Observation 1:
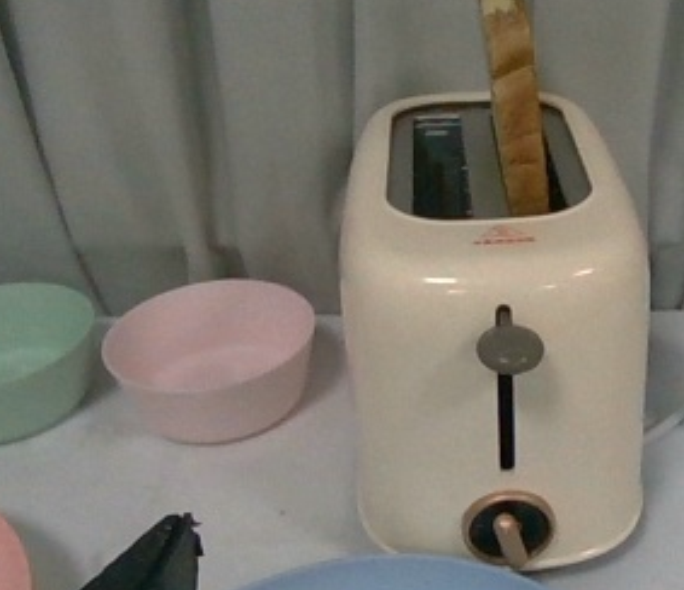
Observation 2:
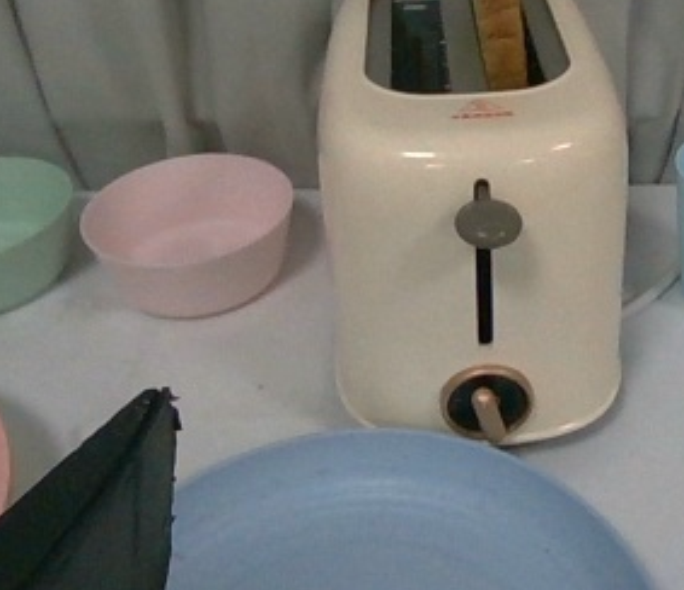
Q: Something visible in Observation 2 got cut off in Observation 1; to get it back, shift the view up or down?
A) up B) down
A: B
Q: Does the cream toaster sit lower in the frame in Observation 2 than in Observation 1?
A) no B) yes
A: A
